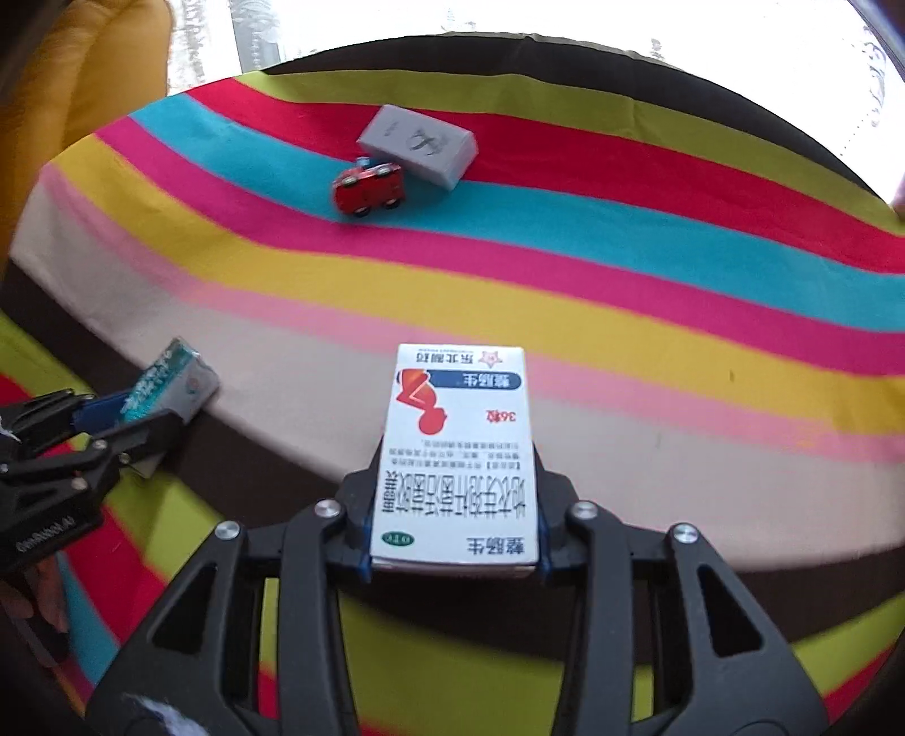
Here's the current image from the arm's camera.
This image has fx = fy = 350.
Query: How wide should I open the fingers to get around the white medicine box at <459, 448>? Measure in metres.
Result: 0.042 m
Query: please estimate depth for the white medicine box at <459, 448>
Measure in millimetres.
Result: 91 mm
